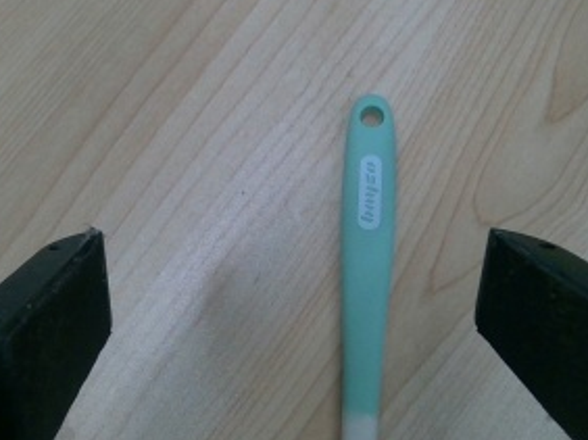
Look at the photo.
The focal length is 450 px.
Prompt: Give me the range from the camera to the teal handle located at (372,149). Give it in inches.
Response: Approximately 5.9 in.

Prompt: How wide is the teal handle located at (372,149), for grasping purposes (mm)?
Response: Approximately 16 mm.

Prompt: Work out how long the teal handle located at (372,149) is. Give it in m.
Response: Approximately 0.104 m.

